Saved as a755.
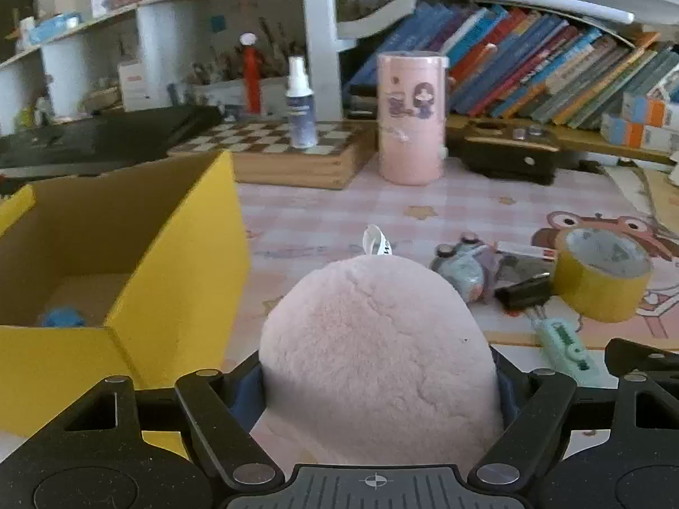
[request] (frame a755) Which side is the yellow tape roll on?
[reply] right
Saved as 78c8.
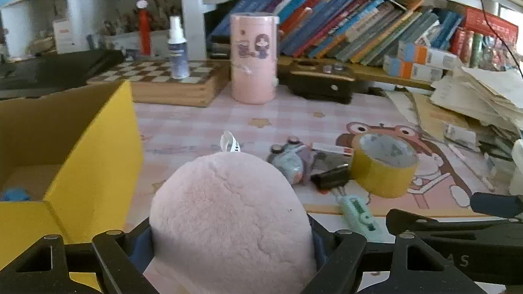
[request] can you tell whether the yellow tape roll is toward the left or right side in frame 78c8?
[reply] right
